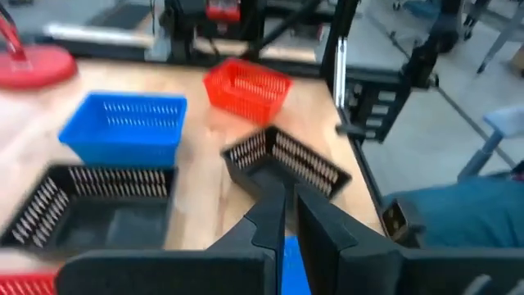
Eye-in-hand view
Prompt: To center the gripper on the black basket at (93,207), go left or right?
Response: Confirmed: left.

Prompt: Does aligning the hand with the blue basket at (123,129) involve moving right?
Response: nope

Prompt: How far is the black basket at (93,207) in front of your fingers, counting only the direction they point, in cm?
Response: Roughly 19.8 centimeters ahead of the tips.

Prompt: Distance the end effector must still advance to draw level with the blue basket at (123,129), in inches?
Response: About 13.1 inches along the axis.

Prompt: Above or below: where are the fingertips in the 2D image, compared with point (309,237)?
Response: In the 2D image, the fingertips are above point (309,237).

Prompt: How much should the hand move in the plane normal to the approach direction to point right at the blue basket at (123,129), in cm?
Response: You'd move 25.0 centimeters left and 6.5 centimeters down.

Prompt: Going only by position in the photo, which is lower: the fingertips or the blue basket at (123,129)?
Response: The fingertips are lower in the photo.

